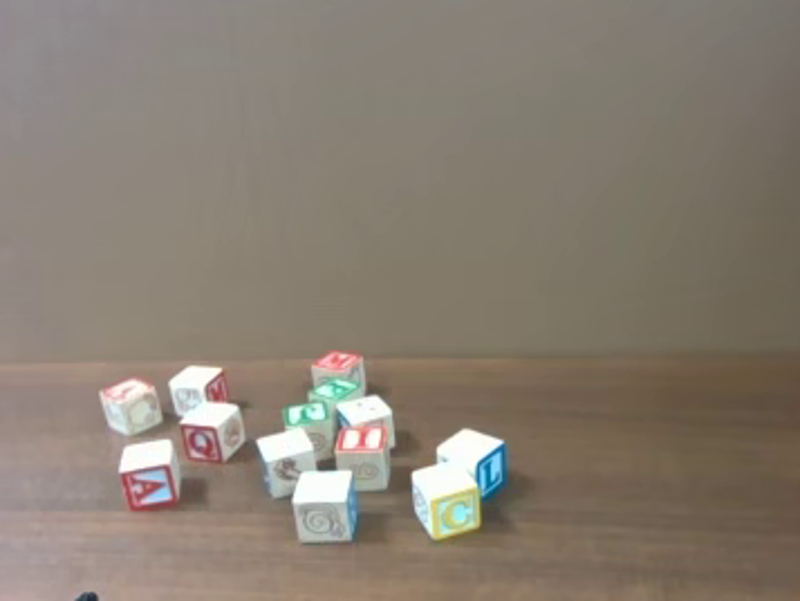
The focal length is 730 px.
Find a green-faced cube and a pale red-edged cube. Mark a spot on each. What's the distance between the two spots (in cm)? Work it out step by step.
Green-faced cube: at (308, 418), depth ~ 48.4 cm
Pale red-edged cube: at (211, 424), depth ~ 48.7 cm
Offset across the image ~ 6.6 cm
Depth offset = 48.7 - 48.4 = 0.3 cm
Total distance = sqrt(offset across the image**2 + depth offset**2) = sqrt(6.6**2 + 0.3**2) = 6.6 cm
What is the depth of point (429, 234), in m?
0.598
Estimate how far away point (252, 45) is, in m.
0.545
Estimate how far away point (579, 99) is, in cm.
54.4
